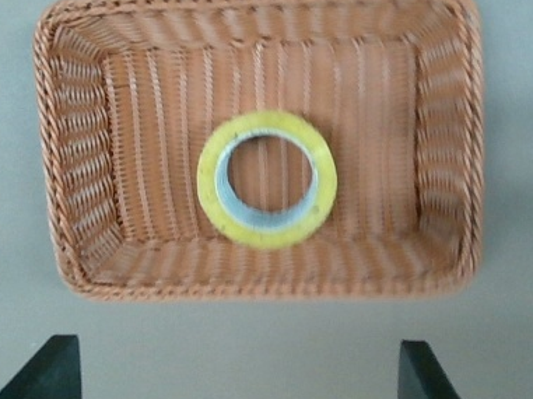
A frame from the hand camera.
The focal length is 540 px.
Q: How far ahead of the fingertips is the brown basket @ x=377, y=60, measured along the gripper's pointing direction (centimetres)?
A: about 31.5cm
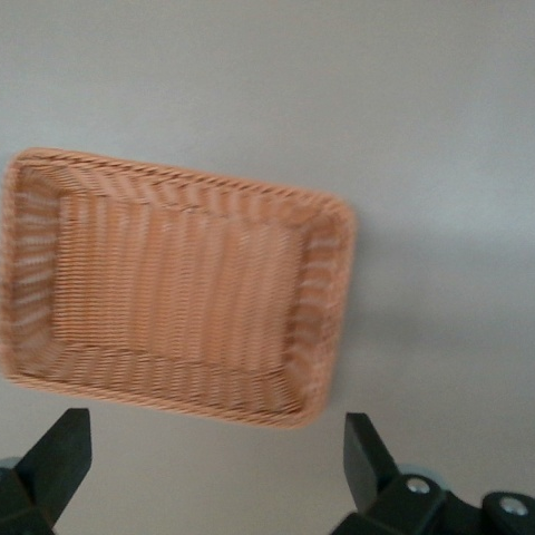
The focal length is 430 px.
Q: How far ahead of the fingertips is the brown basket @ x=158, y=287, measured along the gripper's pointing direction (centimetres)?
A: about 32.6cm
